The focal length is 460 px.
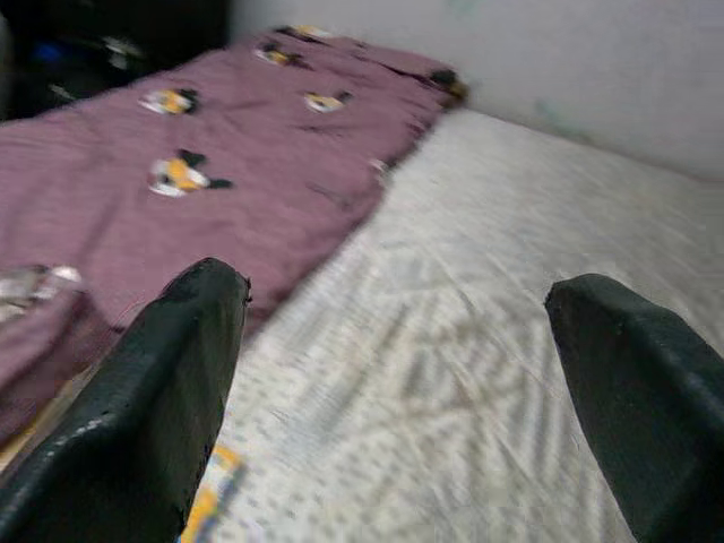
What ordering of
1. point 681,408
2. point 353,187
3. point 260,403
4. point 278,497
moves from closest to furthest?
point 681,408
point 278,497
point 260,403
point 353,187

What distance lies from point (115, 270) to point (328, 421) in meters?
0.300

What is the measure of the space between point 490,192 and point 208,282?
0.857 m

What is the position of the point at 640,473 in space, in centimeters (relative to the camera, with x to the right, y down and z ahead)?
(4.3, 3.1, 7.0)

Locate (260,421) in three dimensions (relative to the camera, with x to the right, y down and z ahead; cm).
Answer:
(-9.4, 14.4, 43.5)

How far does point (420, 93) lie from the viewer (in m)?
1.121

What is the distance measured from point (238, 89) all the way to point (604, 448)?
3.460 ft

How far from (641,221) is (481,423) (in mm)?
655

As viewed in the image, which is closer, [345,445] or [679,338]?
[679,338]

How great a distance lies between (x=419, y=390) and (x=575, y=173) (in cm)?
75.6

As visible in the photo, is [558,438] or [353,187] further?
[353,187]

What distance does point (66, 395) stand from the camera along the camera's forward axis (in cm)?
38.5

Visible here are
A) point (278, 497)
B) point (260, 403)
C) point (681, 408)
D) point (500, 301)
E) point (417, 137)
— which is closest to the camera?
point (681, 408)

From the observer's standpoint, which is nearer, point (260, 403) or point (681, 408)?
point (681, 408)

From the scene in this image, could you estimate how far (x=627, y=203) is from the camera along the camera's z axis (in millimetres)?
956

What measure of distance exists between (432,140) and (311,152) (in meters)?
0.324

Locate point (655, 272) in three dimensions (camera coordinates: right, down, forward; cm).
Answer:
(49.2, 0.6, 77.0)

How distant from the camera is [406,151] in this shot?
938mm

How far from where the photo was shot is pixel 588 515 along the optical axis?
41.8 cm

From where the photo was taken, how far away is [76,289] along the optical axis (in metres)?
0.405

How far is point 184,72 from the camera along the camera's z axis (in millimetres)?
1032

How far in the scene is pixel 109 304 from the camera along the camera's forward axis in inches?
19.27

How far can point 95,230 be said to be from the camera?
578 mm
